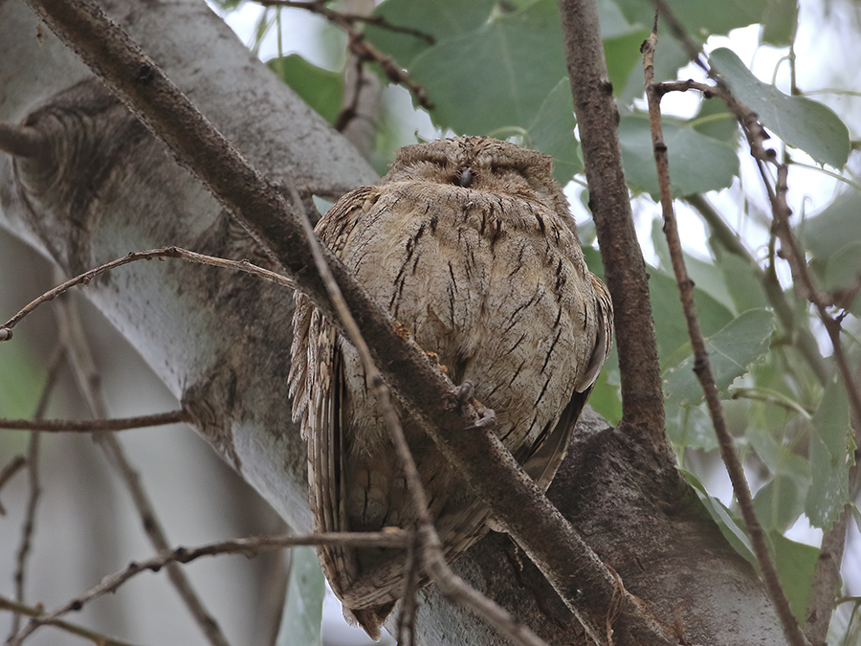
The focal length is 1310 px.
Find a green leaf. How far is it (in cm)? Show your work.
Location: (829, 457)
Edge pixels: (824, 528), (835, 375)
Apparent size = √((835 − 824)² + (528 − 375)²) = 153 px
Real size ≈ 6.0 cm
Depth = focal length × real size ÷ apparent size = 1310 × 6.0 ÷ 153 = 51.4 cm
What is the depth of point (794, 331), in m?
0.644
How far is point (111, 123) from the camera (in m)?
0.593
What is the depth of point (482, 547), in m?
0.516
